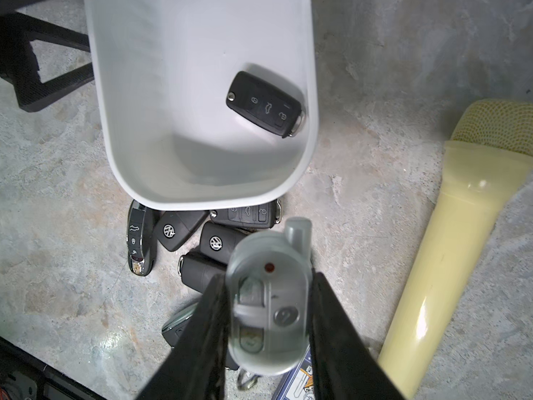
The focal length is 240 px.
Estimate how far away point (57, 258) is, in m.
0.288
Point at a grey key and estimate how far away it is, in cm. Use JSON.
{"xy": [266, 319], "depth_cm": 8.4}
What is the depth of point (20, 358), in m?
0.306
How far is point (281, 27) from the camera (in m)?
0.215
